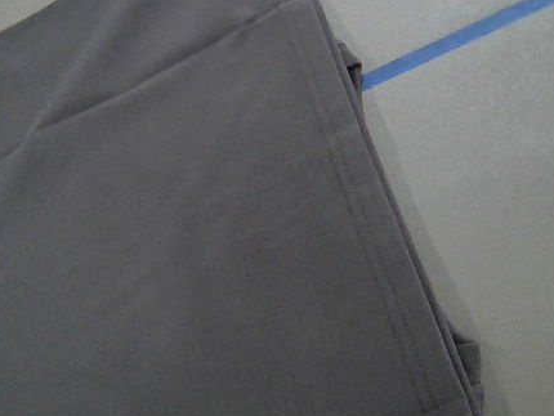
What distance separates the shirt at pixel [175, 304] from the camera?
Its depth is about 13.5 inches.
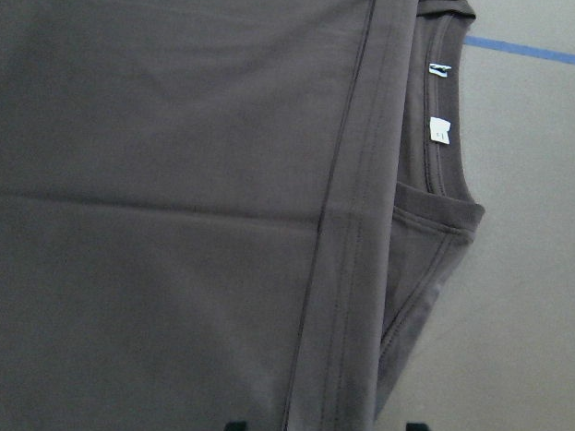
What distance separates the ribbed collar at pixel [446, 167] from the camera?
Its depth is about 10.3 inches.
